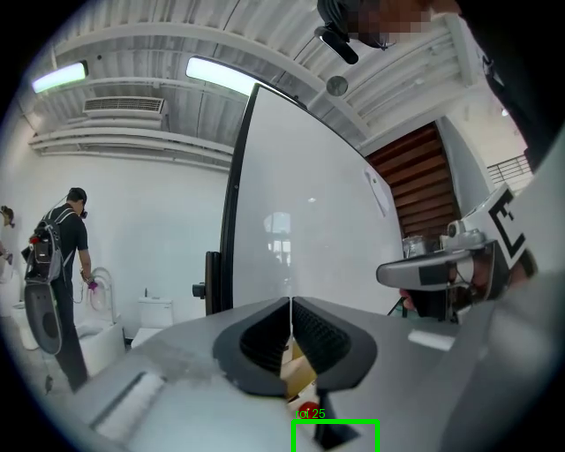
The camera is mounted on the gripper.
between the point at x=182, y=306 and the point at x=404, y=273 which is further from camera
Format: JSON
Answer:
{"value": "point at x=182, y=306"}
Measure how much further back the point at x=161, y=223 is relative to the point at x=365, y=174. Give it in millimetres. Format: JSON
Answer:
{"value_mm": 680}
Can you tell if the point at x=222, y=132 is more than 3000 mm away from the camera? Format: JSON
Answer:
{"value": false}
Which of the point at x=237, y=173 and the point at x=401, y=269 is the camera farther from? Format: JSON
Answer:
{"value": "point at x=237, y=173"}
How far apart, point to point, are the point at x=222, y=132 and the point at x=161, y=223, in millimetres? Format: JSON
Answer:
{"value_mm": 1471}
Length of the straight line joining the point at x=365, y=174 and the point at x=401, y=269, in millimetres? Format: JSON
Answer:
{"value_mm": 660}
